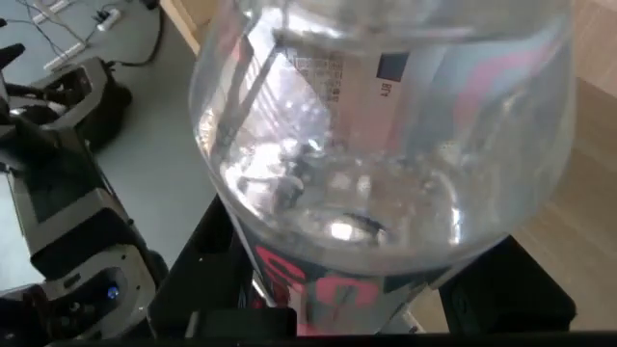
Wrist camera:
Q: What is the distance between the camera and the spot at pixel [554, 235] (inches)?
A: Approximately 17.6 inches.
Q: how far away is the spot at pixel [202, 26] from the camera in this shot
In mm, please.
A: Approximately 802 millimetres.
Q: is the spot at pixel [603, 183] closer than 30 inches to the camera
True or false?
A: True.
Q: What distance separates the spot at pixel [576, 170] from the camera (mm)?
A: Approximately 472 millimetres.
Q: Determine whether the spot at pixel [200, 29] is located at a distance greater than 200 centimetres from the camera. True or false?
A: False.
